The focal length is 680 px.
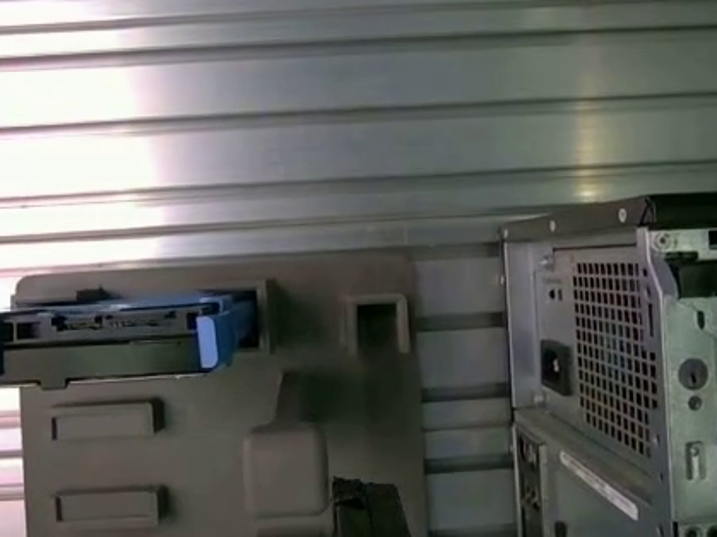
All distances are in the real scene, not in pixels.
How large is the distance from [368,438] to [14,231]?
0.228 meters

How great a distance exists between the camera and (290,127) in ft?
1.239

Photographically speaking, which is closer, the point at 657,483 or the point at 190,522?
the point at 657,483

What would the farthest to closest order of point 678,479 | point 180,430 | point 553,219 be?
point 180,430
point 553,219
point 678,479

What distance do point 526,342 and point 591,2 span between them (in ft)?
0.655

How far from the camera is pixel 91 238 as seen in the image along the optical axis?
0.370 metres

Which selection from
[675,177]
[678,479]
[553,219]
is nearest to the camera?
[678,479]

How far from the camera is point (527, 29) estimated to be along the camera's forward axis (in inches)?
15.26

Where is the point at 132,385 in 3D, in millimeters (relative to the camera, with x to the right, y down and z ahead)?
(-122, 63, 362)

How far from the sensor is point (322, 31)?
1.242 ft

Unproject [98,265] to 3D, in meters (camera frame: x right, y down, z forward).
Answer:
(-0.145, -0.001, 0.371)

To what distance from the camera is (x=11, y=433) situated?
0.366 m

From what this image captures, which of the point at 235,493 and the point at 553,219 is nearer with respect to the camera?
the point at 553,219

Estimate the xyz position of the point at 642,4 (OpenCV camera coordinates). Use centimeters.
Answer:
(16.5, -15.4, 39.3)

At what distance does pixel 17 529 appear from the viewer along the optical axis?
0.366 metres

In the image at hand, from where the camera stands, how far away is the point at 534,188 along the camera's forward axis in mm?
388

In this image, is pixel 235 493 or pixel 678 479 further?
pixel 235 493

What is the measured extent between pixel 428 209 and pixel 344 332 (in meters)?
0.085

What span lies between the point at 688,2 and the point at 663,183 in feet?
0.354

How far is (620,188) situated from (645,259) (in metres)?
0.185

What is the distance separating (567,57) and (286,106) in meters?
0.164

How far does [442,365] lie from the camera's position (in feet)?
1.258

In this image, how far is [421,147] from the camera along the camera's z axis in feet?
1.257
